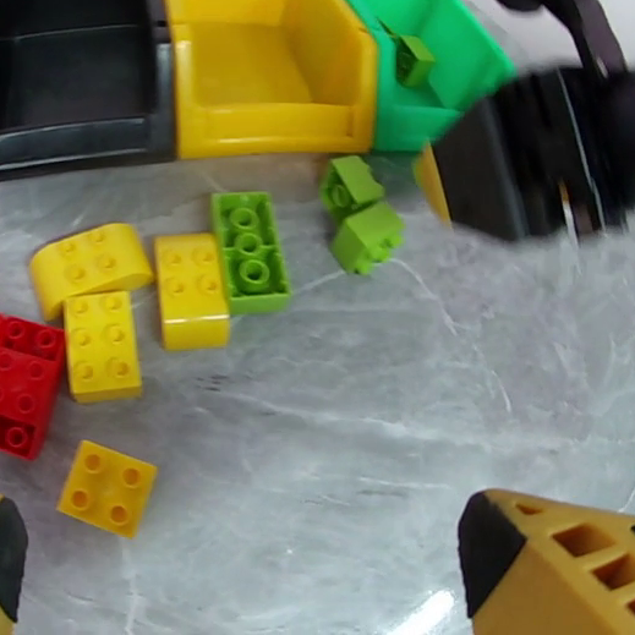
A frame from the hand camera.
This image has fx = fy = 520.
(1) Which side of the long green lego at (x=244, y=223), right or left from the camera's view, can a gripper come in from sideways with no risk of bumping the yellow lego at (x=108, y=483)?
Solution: Right.
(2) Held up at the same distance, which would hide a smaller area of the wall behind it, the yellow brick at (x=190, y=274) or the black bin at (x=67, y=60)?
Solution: The yellow brick.
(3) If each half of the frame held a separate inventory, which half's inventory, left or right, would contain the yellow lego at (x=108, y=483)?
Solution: Left.
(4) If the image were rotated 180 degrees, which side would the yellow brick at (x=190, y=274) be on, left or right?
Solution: Right.
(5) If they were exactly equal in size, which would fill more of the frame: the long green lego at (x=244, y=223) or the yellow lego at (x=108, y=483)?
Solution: The yellow lego.
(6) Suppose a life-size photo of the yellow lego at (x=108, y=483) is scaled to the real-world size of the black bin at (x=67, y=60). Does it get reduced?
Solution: No.
